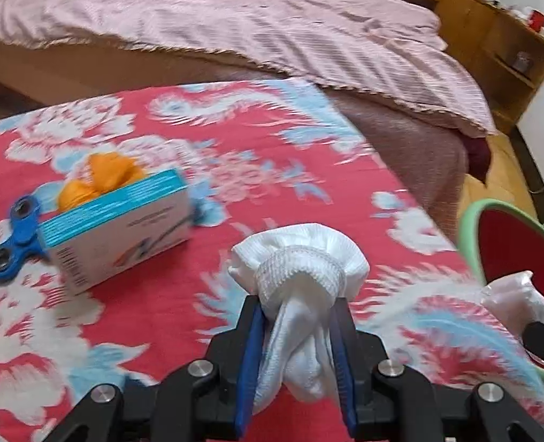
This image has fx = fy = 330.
foreground pick, pixel 523,198 vs pixel 244,85 ... pixel 244,85
range offset pixel 441,307 behind pixel 309,282 (inches) ... 3.9
pixel 303,304 / pixel 454,359 distance (inches) ... 5.9
